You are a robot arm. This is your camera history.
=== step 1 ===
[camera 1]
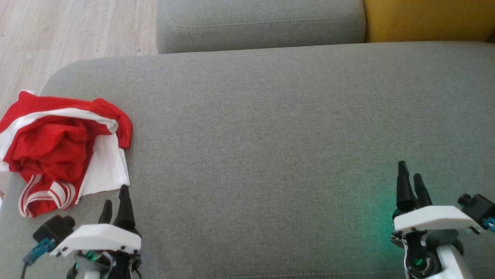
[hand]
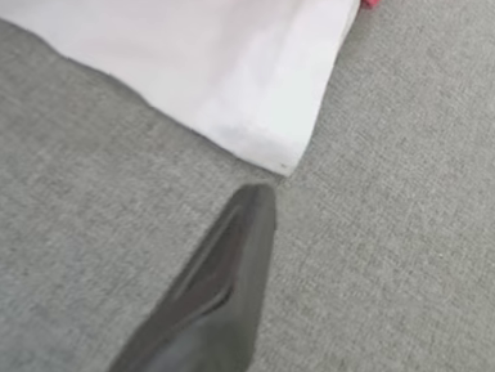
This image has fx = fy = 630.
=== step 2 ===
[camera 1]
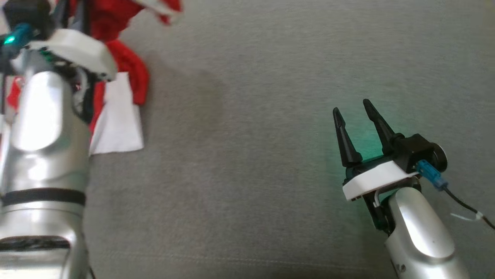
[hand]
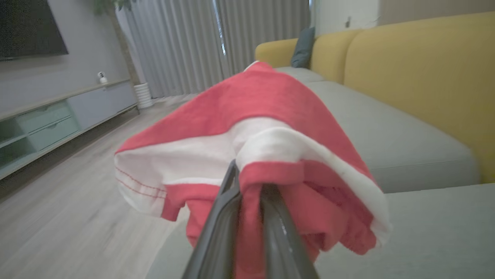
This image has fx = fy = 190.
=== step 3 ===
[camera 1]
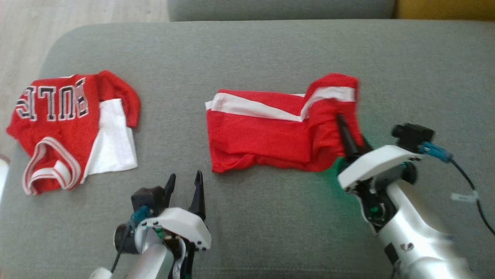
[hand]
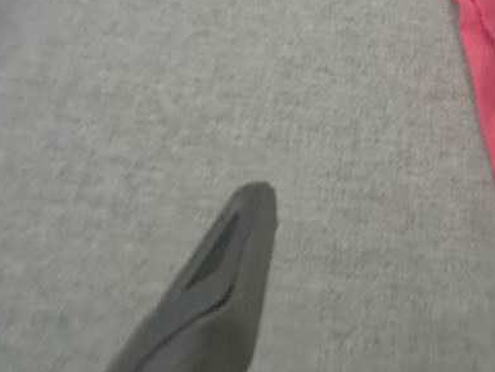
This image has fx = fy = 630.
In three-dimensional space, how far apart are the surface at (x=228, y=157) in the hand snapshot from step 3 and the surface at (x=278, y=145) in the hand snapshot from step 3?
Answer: I get 1.2cm.
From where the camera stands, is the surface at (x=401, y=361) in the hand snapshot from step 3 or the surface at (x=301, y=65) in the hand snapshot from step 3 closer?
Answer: Closer: the surface at (x=401, y=361) in the hand snapshot from step 3
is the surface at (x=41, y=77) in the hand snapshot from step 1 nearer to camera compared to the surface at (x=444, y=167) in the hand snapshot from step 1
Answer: yes
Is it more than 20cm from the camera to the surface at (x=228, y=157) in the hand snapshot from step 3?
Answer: no
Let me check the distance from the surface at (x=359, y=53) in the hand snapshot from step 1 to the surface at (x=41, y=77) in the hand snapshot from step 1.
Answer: Straight line: 10.2cm.
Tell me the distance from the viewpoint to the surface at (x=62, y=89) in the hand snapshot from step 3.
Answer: 16.1cm or so.
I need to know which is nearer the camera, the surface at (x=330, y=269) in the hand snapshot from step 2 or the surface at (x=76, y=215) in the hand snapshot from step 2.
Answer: The surface at (x=330, y=269) in the hand snapshot from step 2, I think.
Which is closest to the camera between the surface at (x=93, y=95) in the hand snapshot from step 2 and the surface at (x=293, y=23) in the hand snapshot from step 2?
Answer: That's the surface at (x=93, y=95) in the hand snapshot from step 2.
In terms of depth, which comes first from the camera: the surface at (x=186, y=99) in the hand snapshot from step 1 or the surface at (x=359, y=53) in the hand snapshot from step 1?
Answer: The surface at (x=186, y=99) in the hand snapshot from step 1 is nearer.
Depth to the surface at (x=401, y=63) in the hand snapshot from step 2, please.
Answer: That's 79.6cm.
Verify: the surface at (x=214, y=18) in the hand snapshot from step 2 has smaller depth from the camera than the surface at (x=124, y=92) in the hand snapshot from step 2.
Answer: no
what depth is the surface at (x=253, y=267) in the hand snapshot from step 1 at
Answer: I'd say 9.2cm.
